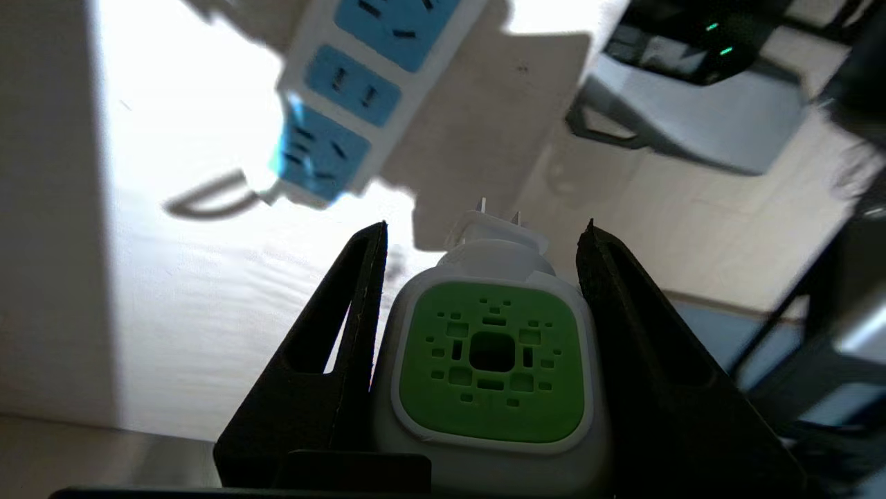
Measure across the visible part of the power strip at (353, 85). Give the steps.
Real size: about 4.9 cm
Edge pixels: (291, 46), (409, 121)
Apparent size = sqrt((409 - 291)^2 + (121 - 46)^2) = 140 px
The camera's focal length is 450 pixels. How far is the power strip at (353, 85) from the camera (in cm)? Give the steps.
Depth = focal length * real size / apparent size = 450 * 4.9 / 140 = 15.8 cm
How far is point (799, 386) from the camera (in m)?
0.292
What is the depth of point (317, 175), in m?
0.190
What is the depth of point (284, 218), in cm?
23.6
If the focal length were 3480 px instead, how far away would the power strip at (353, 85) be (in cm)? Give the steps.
Depth = focal length * real size / apparent size = 3480 * 4.9 / 140 = 121.8 cm
